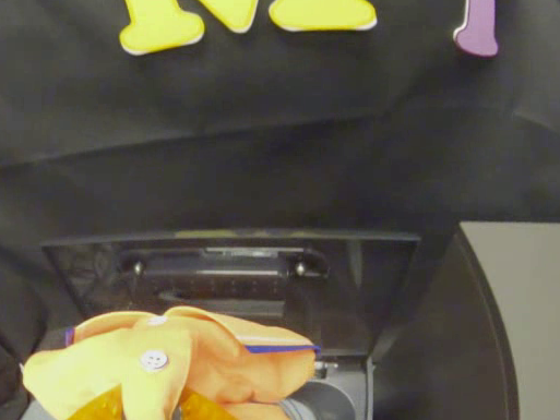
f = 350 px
* **the orange shirt at pixel (168, 369) camera depth (cm):** 11
* **the surface at (239, 73) depth from viewpoint (cm):** 49
* **nearest pick (the surface at (86, 24), the surface at (38, 129)):** surface at (86, 24)
* **the surface at (335, 361) depth (from camera) (cm):** 37
* **nearer of the surface at (262, 141) and the surface at (355, 342):** surface at (355, 342)
* **the surface at (246, 192) depth value (cm):** 64
